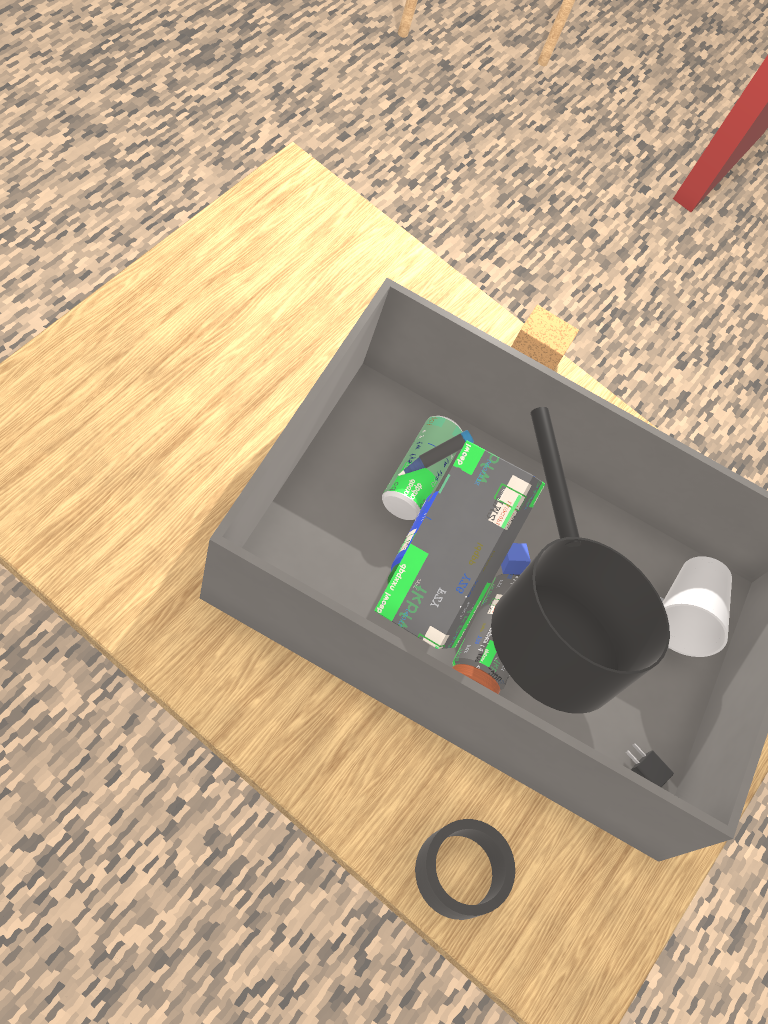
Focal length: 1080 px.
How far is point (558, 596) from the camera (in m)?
1.255
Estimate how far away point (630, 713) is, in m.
1.282
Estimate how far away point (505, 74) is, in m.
2.801
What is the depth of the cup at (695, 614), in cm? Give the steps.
True size ~ 12.1 cm
Edge pixels: (693, 656), (700, 556)
Apparent size = sqrt((700 - 693)**2 + (656 - 556)**2) = 100 px
Distance = focal length * true size / apparent size = 1080 * 12.1 / 100 = 130.7 cm
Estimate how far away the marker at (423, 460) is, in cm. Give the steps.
True size ~ 9.7 cm
Edge pixels: (399, 474), (470, 435)
Apparent size = sqrt((470 - 399)**2 + (474 - 435)**2) = 81 px
Distance = focal length * true size / apparent size = 1080 * 9.7 / 81 = 129.3 cm
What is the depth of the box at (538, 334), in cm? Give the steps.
True size ~ 6.4 cm
Edge pixels: (523, 325), (565, 350)
Apparent size = sqrt((565 - 523)**2 + (350 - 325)**2) = 49 px
Distance = focal length * true size / apparent size = 1080 * 6.4 / 49 = 141.1 cm
